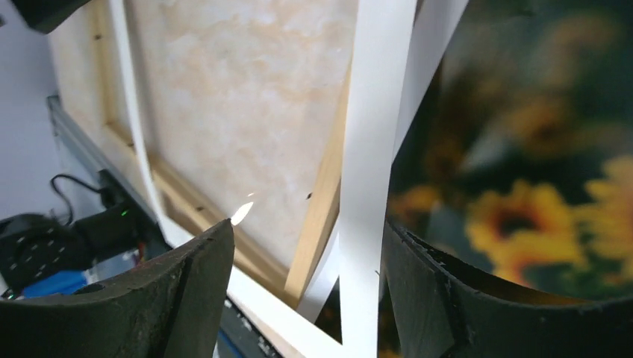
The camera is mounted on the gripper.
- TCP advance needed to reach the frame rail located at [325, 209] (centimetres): 3.2
